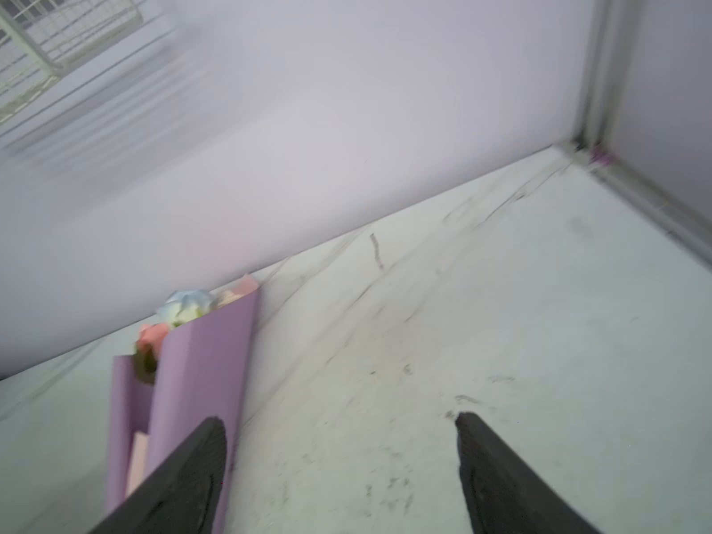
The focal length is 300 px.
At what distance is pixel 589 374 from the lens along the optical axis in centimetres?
26.9

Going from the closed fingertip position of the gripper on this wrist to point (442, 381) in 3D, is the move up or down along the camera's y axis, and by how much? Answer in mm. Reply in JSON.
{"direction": "down", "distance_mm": 56}

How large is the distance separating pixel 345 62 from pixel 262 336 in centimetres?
33.4

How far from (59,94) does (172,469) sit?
1.384 ft

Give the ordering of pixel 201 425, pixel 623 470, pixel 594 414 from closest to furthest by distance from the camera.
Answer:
1. pixel 201 425
2. pixel 623 470
3. pixel 594 414

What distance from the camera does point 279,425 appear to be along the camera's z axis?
329 mm

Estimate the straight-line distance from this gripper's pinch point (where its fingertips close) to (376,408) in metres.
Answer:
0.230

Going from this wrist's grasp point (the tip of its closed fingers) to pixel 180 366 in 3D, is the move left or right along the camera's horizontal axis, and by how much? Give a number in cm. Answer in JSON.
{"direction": "left", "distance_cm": 14.9}

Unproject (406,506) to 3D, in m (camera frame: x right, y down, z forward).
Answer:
(0.040, 0.185, 0.257)

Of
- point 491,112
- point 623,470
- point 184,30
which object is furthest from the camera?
point 491,112

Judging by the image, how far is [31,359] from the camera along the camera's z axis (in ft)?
1.862

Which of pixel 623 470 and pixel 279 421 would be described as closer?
pixel 623 470

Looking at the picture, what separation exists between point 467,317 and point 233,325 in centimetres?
25.8

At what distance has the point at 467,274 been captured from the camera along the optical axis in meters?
0.358

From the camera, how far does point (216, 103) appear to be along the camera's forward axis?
0.332 meters

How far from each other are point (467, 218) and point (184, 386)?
36.7 cm

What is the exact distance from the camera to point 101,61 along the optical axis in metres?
0.289

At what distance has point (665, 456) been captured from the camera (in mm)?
228

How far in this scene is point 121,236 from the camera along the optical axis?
42.2cm

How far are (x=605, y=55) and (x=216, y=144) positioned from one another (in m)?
0.476

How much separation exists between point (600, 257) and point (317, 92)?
34.4 cm

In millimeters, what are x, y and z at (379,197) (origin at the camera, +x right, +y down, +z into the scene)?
(34, -100, 459)

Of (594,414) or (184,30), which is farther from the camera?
(184,30)

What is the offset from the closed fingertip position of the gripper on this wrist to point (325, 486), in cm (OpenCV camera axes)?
(-2.1, 14.3, 18.7)

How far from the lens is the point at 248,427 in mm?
338

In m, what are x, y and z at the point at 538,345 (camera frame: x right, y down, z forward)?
(0.168, 0.068, 0.293)

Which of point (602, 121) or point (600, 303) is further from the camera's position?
point (602, 121)
